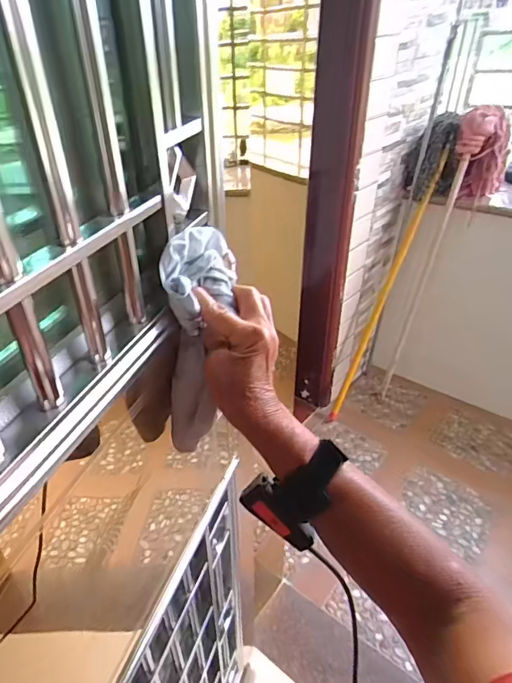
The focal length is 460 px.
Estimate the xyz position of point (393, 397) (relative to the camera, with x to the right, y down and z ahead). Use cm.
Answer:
(59.1, 24.6, 202.3)

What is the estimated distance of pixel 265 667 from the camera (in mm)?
1105

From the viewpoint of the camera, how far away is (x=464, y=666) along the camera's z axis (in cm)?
29.0

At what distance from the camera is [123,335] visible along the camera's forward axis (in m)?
0.37

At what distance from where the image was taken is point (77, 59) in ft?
0.85

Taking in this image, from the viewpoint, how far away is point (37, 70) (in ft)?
0.73

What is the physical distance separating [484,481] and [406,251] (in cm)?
89.4

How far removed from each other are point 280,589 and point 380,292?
119.3 cm

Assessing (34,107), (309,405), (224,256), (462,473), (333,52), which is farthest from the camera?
(309,405)

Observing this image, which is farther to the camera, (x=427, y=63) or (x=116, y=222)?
(x=427, y=63)

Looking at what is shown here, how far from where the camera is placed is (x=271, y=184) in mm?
755

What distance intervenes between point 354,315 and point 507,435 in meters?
0.72

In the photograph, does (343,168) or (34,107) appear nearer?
(34,107)

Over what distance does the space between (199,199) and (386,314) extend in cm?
171.3

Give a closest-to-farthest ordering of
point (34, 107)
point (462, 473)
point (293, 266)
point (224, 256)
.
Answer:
1. point (34, 107)
2. point (224, 256)
3. point (293, 266)
4. point (462, 473)

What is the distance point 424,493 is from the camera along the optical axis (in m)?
1.60

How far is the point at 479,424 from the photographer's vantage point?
186.0 cm

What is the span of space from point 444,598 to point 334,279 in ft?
4.63

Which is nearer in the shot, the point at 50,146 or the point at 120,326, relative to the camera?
the point at 50,146

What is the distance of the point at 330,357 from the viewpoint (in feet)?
6.06

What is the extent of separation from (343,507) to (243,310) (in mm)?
181

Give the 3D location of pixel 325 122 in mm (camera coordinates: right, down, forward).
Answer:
(202, -650, 1398)

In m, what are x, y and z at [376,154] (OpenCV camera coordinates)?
(0.392, -0.618, 1.565)
